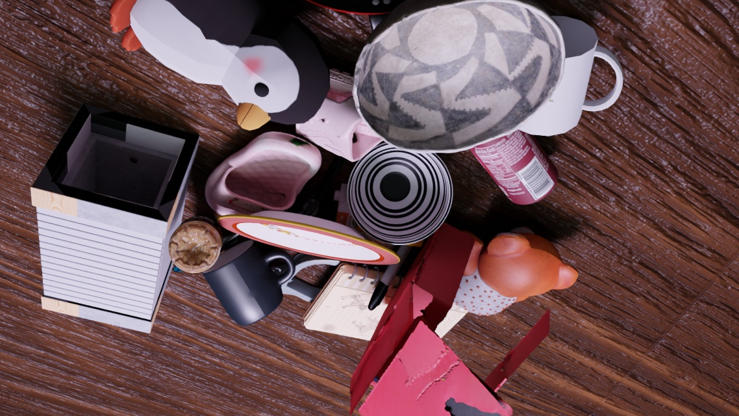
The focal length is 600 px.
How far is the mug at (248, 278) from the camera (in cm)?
84.3
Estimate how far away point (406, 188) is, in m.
0.674
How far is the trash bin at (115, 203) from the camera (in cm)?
75.8
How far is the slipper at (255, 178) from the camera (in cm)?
72.2
